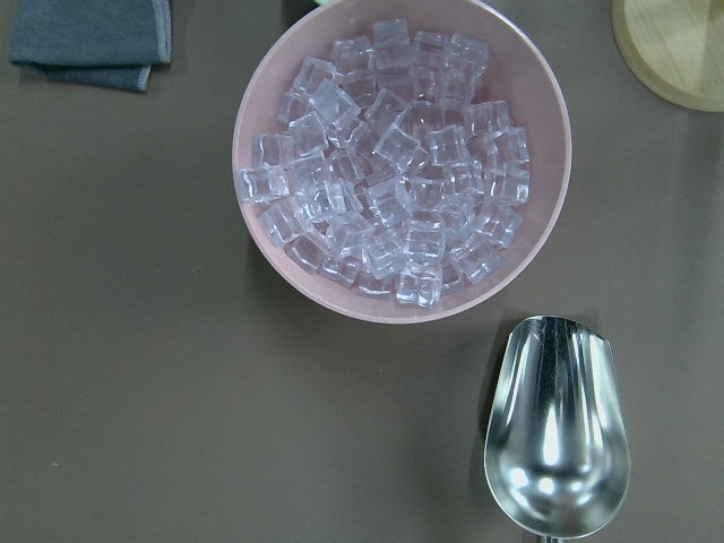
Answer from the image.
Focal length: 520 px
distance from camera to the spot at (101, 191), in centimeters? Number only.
42.6

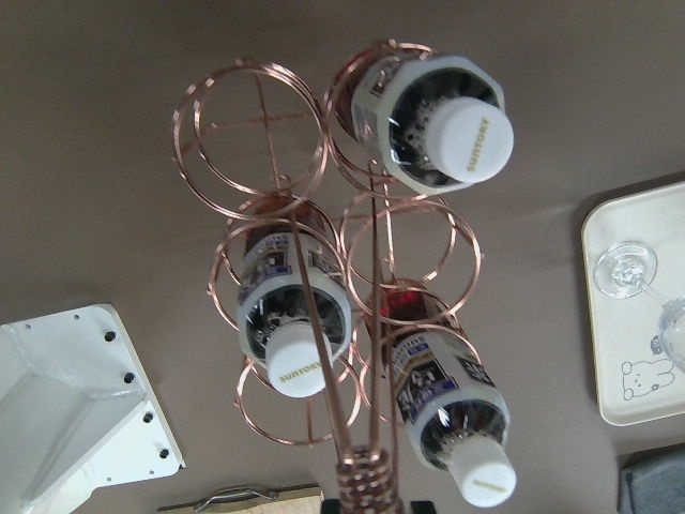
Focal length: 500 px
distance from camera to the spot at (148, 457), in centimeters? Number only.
64.3

